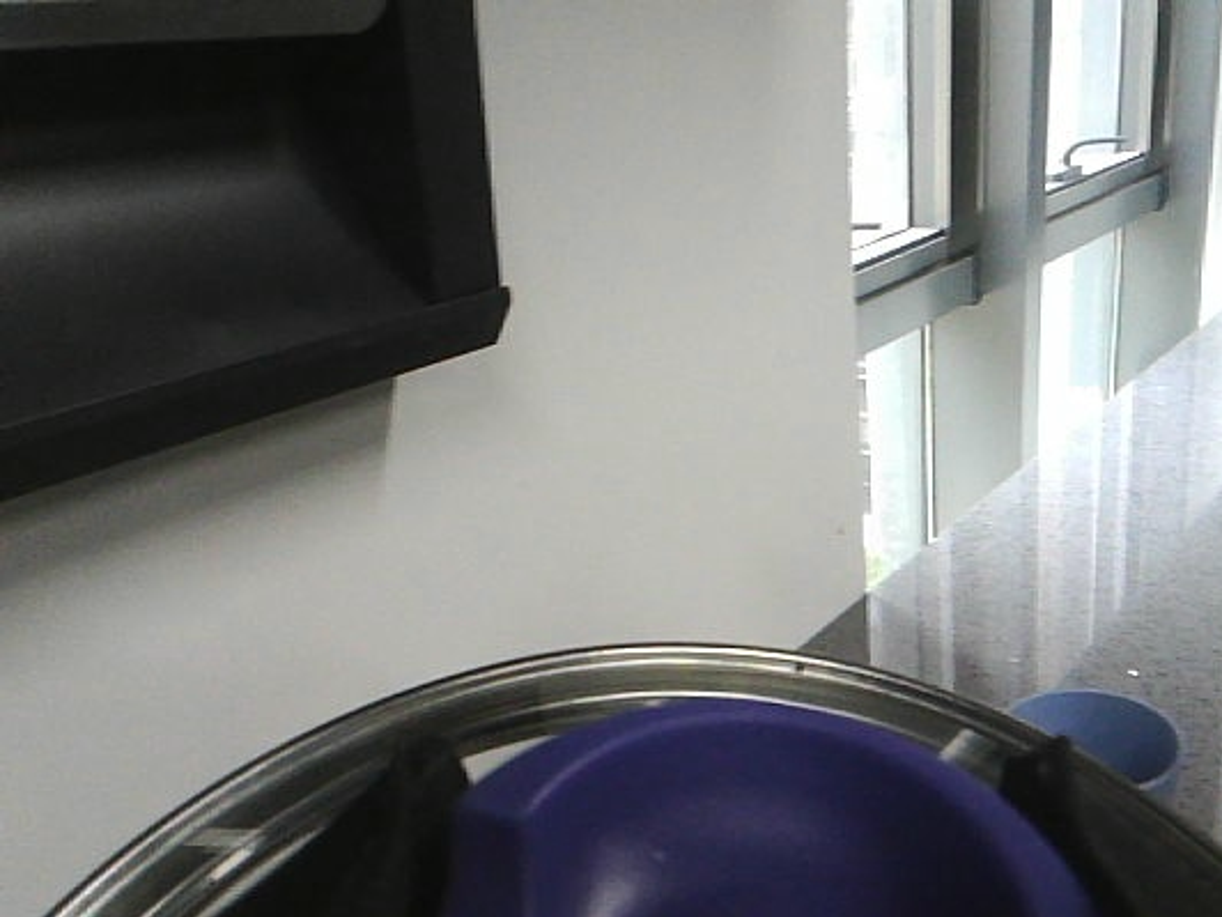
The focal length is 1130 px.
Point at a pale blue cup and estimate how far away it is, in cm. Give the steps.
Position in the image: (1126, 734)
Endpoints: (1051, 692), (1178, 766)
Apparent size = sqrt((1178 - 1051)^2 + (766 - 692)^2) = 147 px
Real size ≈ 6.8 cm
Distance from the camera = focal length * real size / apparent size = 1130 * 6.8 / 147 = 52.3 cm
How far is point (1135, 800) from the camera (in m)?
0.114
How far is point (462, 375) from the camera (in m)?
0.527
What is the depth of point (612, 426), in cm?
61.9
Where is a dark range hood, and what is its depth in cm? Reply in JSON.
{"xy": [246, 230], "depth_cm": 39.4}
